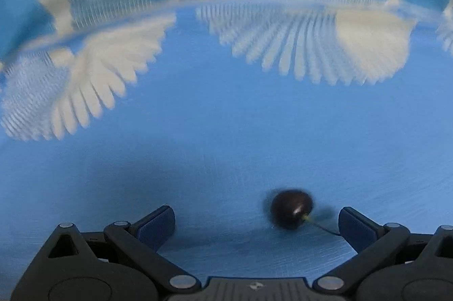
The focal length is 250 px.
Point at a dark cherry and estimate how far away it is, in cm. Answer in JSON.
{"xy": [290, 205], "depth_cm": 14.3}
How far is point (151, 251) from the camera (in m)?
0.07
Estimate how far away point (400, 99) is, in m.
0.21
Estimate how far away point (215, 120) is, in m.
0.19
